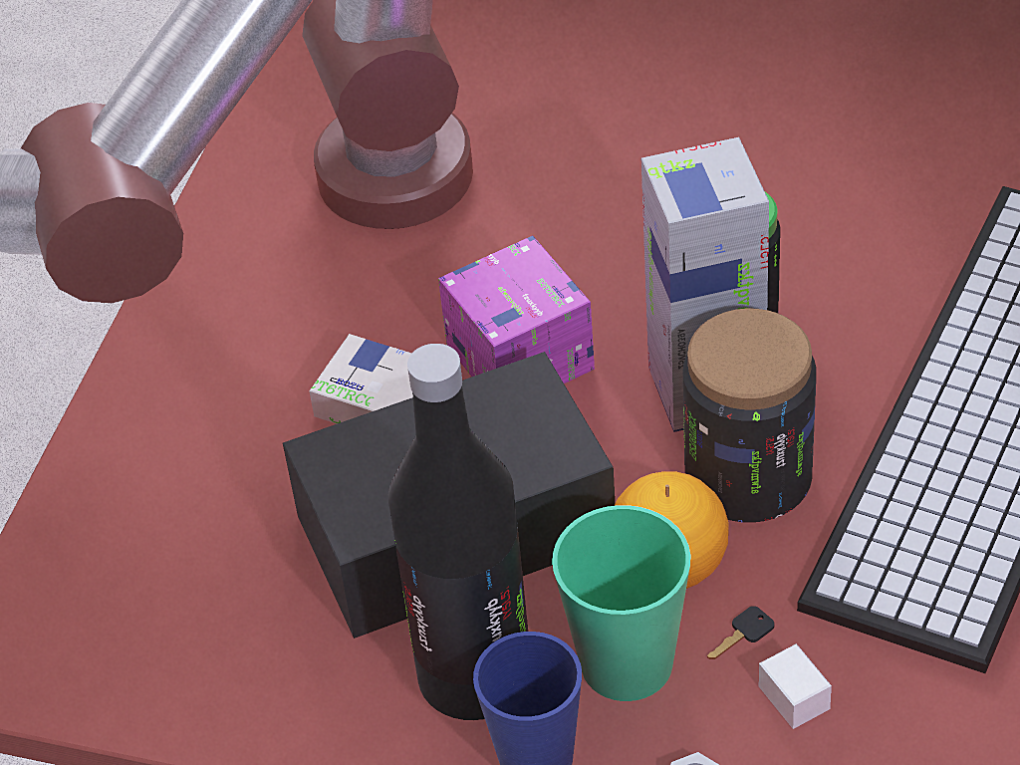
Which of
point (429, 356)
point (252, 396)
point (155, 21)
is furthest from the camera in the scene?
point (155, 21)

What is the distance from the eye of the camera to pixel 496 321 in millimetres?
1687

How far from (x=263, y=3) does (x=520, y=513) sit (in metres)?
0.39

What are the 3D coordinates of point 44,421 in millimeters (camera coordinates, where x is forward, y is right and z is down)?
(2587, -506, 43)

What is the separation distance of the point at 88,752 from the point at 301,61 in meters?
0.69

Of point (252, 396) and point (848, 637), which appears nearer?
point (848, 637)

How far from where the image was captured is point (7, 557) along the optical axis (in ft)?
5.46

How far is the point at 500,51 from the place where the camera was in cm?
200.0

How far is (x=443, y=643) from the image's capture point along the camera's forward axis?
4.881 feet

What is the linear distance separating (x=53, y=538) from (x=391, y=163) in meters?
0.40

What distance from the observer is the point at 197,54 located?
5.279 feet

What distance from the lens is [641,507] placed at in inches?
59.57

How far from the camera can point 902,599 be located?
157.1cm

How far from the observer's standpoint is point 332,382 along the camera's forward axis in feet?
5.63

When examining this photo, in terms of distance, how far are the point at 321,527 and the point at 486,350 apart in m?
0.20

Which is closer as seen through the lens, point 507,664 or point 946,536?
point 507,664

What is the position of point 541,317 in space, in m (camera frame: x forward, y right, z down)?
(1.686, 0.022, -0.046)
